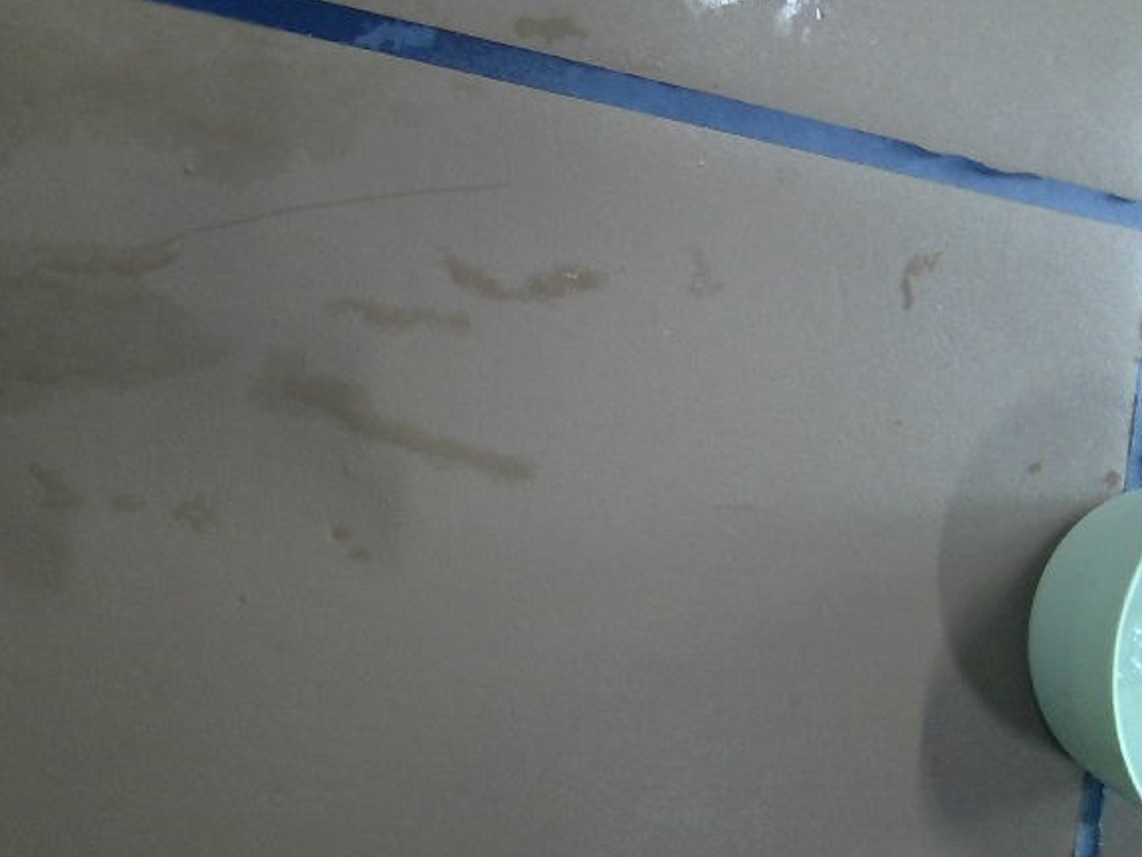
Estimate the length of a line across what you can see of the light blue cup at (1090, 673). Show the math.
Actual size ≈ 7.8 cm
Edge pixels: (1090, 514), (1090, 770)
Apparent size = 770 − 514 = 256 px
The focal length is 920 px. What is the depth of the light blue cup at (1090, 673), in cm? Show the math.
Distance = focal length × actual size / apparent size = 920 × 7.8 / 256 = 28.0 cm
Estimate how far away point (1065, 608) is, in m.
0.28
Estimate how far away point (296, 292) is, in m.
0.24
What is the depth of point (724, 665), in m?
0.27
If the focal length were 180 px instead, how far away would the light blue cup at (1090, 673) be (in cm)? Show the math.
Distance = focal length × actual size / apparent size = 180 × 7.8 / 256 = 5.5 cm
